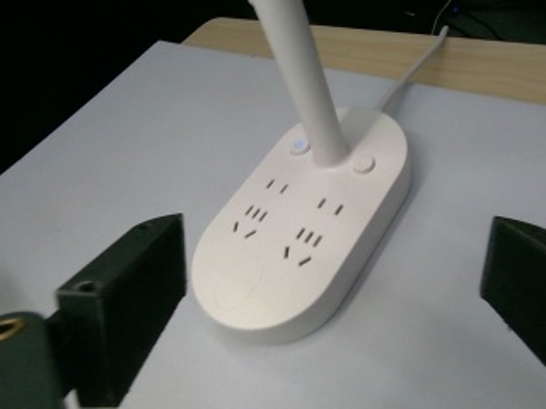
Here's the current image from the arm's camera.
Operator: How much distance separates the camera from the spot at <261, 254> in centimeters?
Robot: 22.5 cm.
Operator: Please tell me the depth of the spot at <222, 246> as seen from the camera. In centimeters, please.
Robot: 23.9 cm.
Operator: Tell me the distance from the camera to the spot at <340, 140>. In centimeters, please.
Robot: 23.4 cm.
